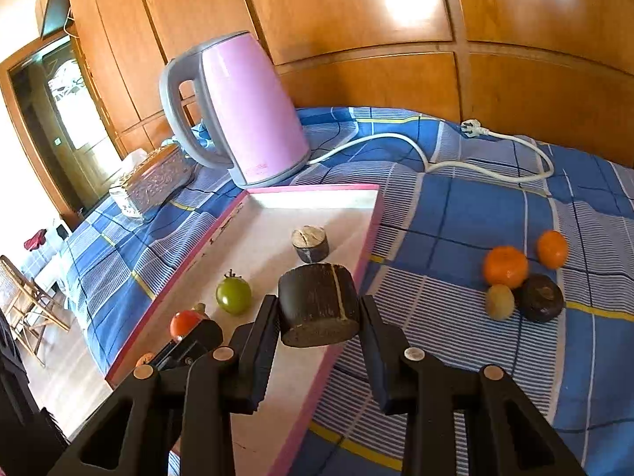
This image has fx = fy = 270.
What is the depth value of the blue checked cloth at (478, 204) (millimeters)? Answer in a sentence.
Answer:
The z-distance from the camera to the blue checked cloth at (478, 204) is 266 millimeters.
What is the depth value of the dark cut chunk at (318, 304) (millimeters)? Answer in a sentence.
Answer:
The z-distance from the camera to the dark cut chunk at (318, 304) is 103 millimeters.
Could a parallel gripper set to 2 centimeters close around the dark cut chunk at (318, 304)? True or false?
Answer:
False
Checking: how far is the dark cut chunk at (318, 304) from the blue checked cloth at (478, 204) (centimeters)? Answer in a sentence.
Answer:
Measured in 3D, the distance from the dark cut chunk at (318, 304) to the blue checked cloth at (478, 204) is 25.0 centimeters.
